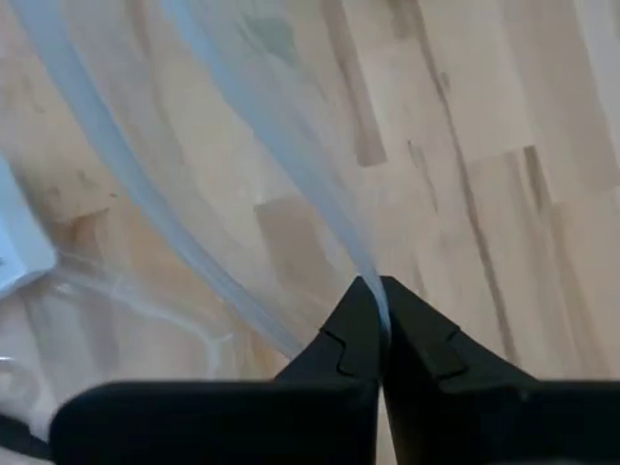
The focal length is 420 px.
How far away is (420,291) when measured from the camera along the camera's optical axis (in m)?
0.256

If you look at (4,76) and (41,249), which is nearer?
(41,249)

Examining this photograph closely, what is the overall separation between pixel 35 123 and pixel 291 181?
17.4cm

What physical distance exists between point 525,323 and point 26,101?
1.148 feet

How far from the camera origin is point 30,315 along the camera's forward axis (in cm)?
28.8

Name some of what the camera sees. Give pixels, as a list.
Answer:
- clear wrapper (339, 220)

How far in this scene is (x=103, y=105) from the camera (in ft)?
0.913

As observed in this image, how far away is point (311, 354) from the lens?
6.6 cm

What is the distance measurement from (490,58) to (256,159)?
156 mm

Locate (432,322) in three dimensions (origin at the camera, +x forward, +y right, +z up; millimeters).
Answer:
(77, 23, -17)

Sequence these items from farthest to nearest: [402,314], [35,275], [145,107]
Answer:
[145,107] > [35,275] > [402,314]

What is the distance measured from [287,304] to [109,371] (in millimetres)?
127

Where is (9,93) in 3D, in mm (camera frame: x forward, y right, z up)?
(286, -197, 92)

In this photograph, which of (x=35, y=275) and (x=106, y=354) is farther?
(x=106, y=354)

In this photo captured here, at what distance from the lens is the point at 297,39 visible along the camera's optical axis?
26.2 centimetres

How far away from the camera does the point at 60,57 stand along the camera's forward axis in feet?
0.925

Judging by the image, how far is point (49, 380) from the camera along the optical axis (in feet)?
0.941

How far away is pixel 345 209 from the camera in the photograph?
261 millimetres
